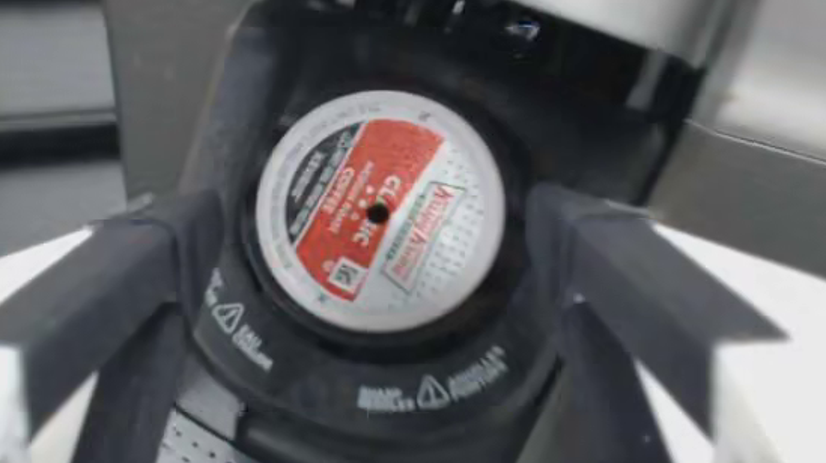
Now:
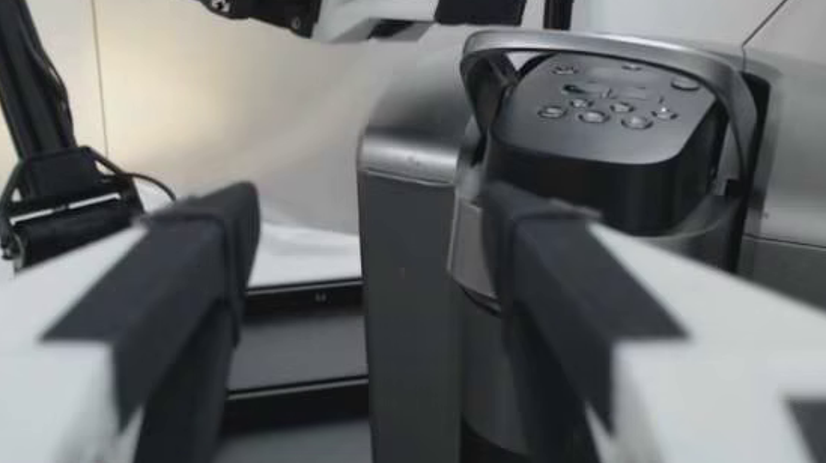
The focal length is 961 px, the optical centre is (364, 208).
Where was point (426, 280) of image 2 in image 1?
[201, 95]
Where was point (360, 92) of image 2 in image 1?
out of view
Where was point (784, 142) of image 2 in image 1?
out of view
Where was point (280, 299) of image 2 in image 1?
out of view
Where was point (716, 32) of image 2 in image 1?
out of view
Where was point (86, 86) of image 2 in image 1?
out of view
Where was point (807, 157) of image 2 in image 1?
out of view
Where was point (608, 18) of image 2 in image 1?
out of view
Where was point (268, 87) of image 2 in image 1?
out of view
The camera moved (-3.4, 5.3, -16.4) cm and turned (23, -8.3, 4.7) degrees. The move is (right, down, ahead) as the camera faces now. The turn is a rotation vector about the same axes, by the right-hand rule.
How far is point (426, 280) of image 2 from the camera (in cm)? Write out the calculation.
Same point in image 1: (201, 95)
Lens distortion: small
Corrected for the turn = (201, 95) rotated by (-23, 8.3, -4.7) degrees = (348, 496)
Shift in y = 496 - 280 = 216 px
Pixels from centre = 496 - 208 = 288 px
Depth = (focal length * move down - pixels from centre * move ahead) / shift = (961 * 5.3 - 288 * (-16.4)) / 216 = (5093.3 - (-4723.2)) / 216 = 9816.5 / 216 = 45.4 cm
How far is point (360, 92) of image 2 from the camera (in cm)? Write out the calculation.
Same point in image 1: out of view, so can't triangulate
Depth by eye ~ 100.3 cm
